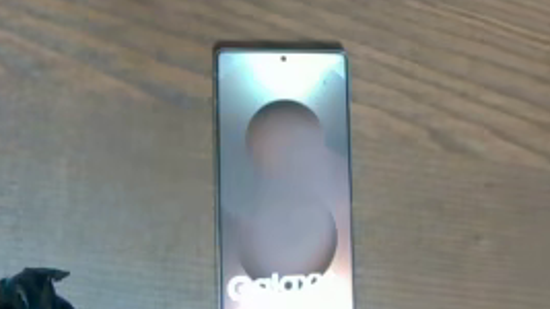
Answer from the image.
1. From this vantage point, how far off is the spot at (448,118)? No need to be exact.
41 centimeters.
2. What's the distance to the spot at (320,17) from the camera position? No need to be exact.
39 centimeters.
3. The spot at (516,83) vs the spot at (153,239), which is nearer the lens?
The spot at (153,239).
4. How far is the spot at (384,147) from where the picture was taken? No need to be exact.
40 centimeters.
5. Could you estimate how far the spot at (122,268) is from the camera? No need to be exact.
36 centimeters.
